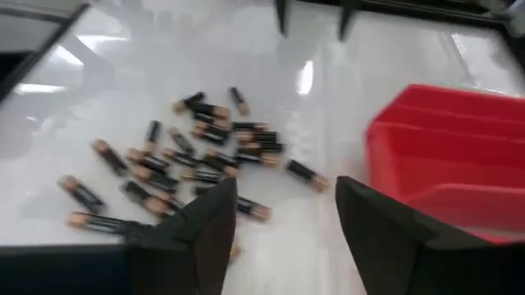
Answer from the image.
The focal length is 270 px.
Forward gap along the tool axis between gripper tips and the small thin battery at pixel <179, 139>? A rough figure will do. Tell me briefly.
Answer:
I'd say 7 inches.
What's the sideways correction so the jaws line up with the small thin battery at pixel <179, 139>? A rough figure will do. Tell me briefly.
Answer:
Should be 4 inches left.
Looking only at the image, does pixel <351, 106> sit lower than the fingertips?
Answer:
No.
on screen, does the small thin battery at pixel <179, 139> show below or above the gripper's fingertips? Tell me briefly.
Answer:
The small thin battery at pixel <179, 139> appears above the gripper's fingertips in the camera image.
